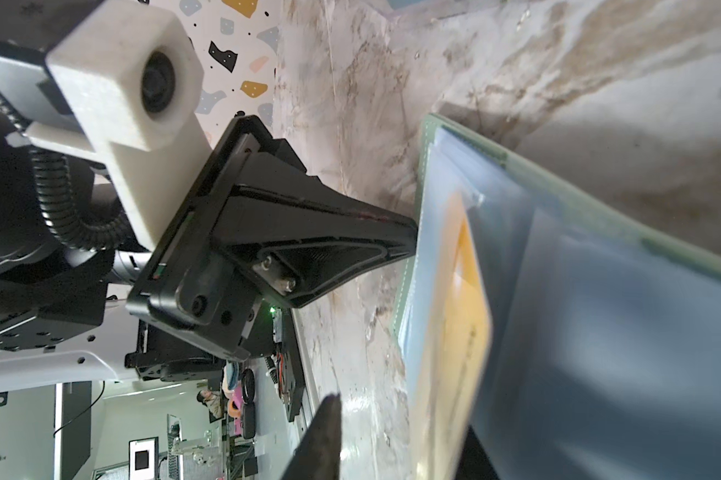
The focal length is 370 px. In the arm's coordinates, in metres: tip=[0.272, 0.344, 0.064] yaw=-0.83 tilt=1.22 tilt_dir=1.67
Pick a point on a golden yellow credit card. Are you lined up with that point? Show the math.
Golden yellow credit card: at (430, 442)
Where the gripper would land if lowered straight down: (474, 394)
Offset right in the image ≈ 0.011 m (measured parallel to the ground, though from here the point appears left of the landing spot)
Offset up in the image ≈ -0.004 m
Image right, in the arm's axes = (cos(yaw), sin(yaw)) = (cos(-0.83), sin(-0.83)) = (0.675, -0.738)
Image up, in the arm's axes = (-sin(yaw), cos(yaw)) = (0.738, 0.675)
Move = offset right · image right + offset up · image up = 0.011 · (0.675, -0.738) + (-0.004) · (0.738, 0.675) = (0.004, -0.011) m
New position = tip + move = (0.272, 0.344) + (0.004, -0.011) = (0.276, 0.333) m
Length of the move = √(0.004² + (-0.011)²) = 0.012 m
Lined up (within 0.02 m)? 0.012 < 0.02, so yes
